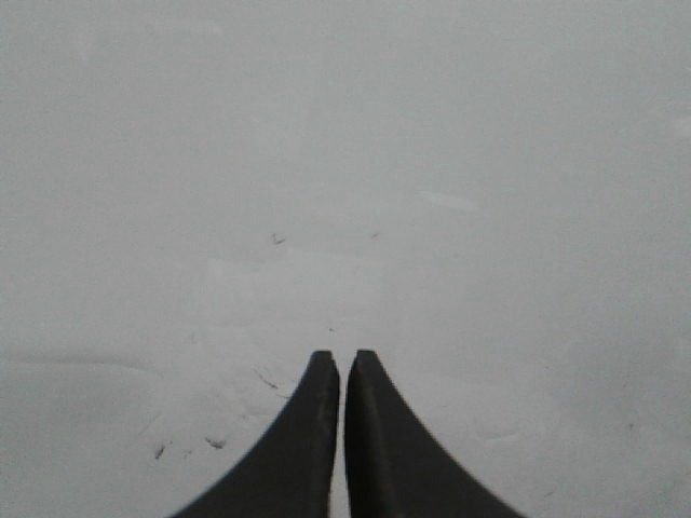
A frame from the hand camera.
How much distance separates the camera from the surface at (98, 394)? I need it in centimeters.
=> Looks like 15.6 cm.
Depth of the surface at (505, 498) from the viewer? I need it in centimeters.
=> Estimated at 20.9 cm.
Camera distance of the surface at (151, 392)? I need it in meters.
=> I'd estimate 0.162 m.
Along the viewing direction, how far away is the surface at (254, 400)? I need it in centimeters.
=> I'd estimate 17.1 cm.
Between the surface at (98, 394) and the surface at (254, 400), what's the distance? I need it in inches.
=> 1.8 in or so.
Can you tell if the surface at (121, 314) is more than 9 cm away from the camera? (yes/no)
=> Yes.
